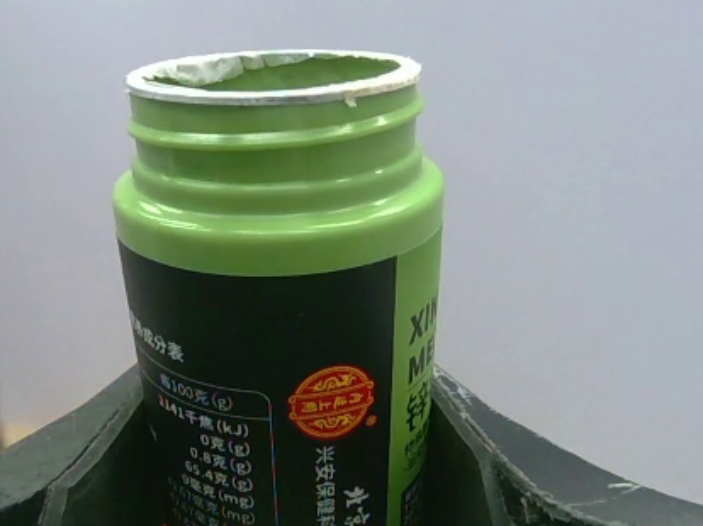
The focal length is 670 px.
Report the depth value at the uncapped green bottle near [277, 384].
0.089 m

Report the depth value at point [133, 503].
0.098 m

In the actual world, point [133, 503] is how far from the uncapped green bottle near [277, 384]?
0.032 m

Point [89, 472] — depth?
0.080 m

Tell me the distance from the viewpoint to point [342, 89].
0.080 m

